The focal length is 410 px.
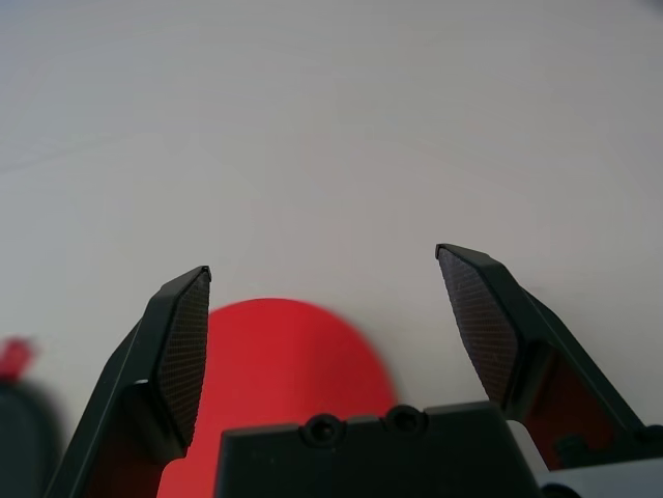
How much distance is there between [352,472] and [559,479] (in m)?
0.03

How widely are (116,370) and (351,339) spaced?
146 millimetres

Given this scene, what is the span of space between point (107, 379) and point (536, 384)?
0.292ft

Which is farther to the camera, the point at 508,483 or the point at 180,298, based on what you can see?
the point at 180,298

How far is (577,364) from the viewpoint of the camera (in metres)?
0.08

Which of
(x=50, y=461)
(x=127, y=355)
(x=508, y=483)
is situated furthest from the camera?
(x=50, y=461)

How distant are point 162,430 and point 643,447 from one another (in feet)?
0.29

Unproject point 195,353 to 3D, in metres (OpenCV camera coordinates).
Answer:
(-0.034, 0.027, 0.107)

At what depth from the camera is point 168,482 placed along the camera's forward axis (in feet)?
0.64

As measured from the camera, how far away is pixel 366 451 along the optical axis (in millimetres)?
61

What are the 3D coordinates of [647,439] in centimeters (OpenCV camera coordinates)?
(5.1, 3.0, 6.5)

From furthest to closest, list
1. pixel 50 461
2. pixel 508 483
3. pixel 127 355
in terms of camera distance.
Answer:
1. pixel 50 461
2. pixel 127 355
3. pixel 508 483

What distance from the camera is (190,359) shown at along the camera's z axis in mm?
103

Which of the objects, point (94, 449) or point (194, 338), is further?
point (194, 338)

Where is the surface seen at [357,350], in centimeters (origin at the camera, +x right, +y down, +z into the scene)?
(1.7, 5.2, 21.2)

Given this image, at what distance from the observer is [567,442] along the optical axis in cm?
7.6

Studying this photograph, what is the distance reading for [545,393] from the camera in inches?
3.39

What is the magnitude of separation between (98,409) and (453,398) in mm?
162

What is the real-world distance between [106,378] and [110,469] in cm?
1.8

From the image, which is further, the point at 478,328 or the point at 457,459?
the point at 478,328

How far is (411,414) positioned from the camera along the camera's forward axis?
6.6 centimetres

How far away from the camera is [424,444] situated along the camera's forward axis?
6.2 centimetres

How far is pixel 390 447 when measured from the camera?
0.06 metres
